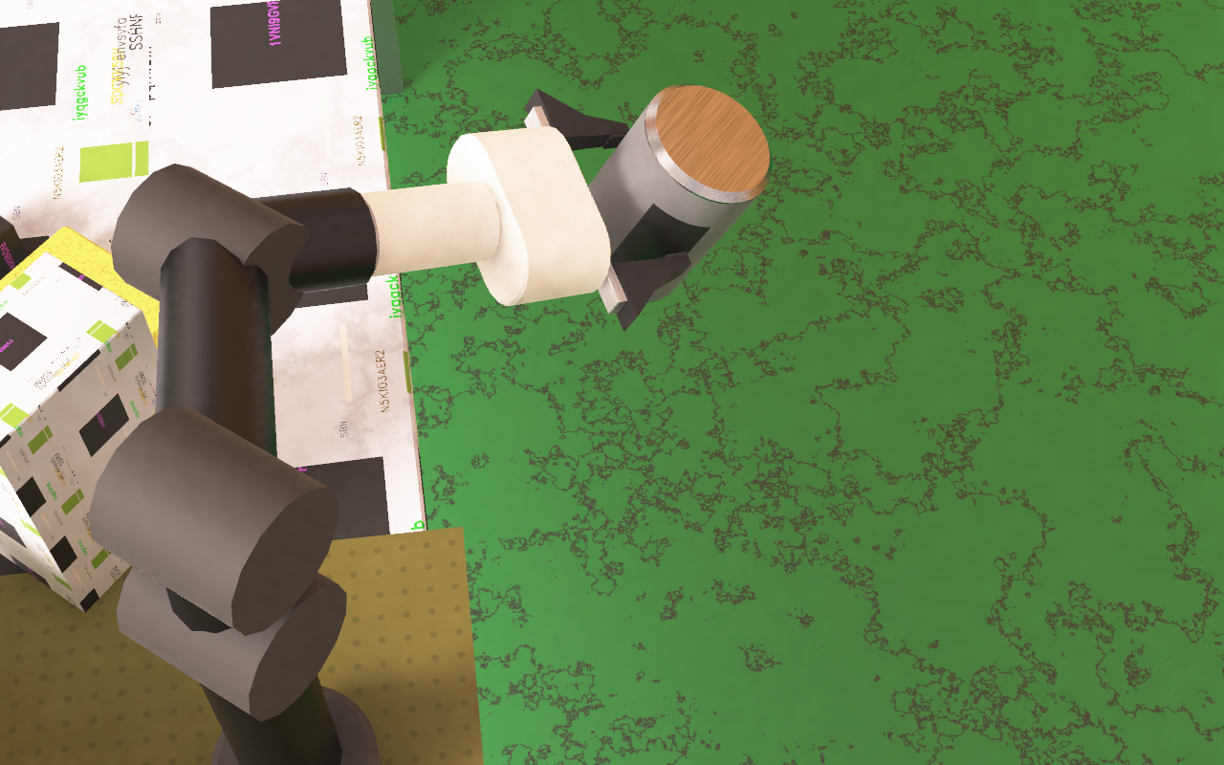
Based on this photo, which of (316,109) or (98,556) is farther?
(316,109)

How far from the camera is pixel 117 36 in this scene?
43.09 inches

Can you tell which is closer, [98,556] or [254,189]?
[98,556]

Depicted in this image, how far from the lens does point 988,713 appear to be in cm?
160.3

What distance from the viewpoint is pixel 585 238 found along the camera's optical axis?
796 millimetres

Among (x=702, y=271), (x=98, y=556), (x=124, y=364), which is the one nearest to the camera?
(x=124, y=364)

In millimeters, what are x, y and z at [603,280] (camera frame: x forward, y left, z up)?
(812, 4, 52)

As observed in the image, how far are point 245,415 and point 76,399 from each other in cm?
18.1

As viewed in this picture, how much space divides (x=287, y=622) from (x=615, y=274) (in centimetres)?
28.3

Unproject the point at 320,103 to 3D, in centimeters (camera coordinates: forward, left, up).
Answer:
(106.2, 19.3, 18.5)

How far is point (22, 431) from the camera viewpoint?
0.73 meters

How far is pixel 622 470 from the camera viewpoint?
69.21 inches

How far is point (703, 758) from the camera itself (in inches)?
61.92

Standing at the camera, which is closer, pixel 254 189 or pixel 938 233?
pixel 254 189

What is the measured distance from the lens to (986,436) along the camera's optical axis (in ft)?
5.87

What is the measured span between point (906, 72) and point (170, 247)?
156.5 cm

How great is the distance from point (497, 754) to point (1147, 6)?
53.73 inches

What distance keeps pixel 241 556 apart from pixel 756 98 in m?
1.61

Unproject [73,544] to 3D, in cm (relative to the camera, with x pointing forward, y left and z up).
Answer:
(80.7, 27.2, -8.2)

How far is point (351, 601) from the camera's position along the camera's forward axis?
2.805 feet

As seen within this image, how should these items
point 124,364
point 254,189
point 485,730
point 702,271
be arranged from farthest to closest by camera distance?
point 702,271 → point 485,730 → point 254,189 → point 124,364

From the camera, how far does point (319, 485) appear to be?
0.58 meters

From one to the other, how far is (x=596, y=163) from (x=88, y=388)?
1.31 metres
